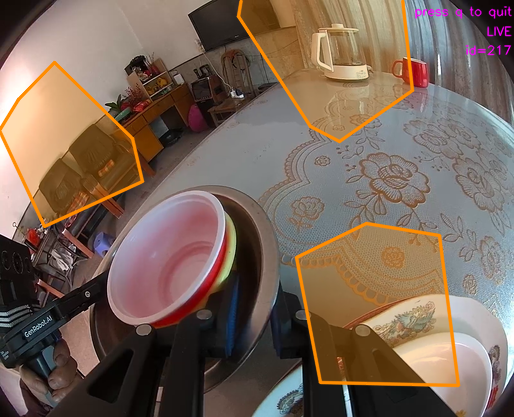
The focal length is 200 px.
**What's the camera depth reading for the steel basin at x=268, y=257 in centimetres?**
It's 10.5 centimetres away.

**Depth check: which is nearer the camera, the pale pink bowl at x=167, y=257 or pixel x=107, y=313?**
Pixel x=107, y=313, I think.

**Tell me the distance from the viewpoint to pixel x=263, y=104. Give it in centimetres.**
Approximately 40.2 centimetres.

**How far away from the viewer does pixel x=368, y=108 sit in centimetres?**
Close to 27.9 centimetres.

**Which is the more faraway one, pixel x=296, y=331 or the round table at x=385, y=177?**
The round table at x=385, y=177 is deeper.

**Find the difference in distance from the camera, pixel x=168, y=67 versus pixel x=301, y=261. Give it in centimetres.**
About 184.5 centimetres.

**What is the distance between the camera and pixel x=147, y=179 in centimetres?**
Maybe 220.3 centimetres.

